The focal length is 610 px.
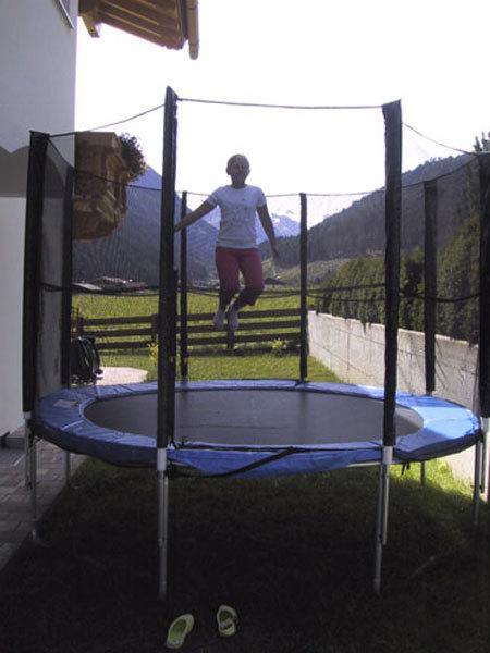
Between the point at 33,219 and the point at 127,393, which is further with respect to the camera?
the point at 127,393

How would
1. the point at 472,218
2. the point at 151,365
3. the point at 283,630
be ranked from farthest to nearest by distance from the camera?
the point at 151,365, the point at 472,218, the point at 283,630

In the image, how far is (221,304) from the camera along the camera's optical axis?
2887 millimetres

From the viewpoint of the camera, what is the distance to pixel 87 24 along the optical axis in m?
5.03

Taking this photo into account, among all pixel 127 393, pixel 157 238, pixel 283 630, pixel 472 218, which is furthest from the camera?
pixel 127 393

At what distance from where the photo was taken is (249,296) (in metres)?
2.87

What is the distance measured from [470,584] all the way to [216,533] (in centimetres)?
91

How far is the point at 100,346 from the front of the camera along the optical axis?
17.4ft

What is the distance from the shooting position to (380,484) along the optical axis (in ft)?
5.82

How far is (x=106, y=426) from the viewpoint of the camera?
2.38m

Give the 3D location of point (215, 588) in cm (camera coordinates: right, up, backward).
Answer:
(-9, -80, -187)

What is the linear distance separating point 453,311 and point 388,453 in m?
1.19

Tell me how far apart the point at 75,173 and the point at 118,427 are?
1226 millimetres

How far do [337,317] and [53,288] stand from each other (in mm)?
3979

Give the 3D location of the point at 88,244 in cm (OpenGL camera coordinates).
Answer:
(-66, 35, -259)

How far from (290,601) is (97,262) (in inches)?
58.9

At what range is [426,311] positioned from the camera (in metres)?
2.91

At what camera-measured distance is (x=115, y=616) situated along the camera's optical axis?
5.50 ft

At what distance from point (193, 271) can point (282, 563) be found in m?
1.66

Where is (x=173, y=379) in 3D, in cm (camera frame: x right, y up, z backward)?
(-22, -16, -190)

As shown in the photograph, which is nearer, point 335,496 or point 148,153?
point 148,153

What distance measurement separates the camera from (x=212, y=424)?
252 cm

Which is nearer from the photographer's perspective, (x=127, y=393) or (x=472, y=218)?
(x=472, y=218)
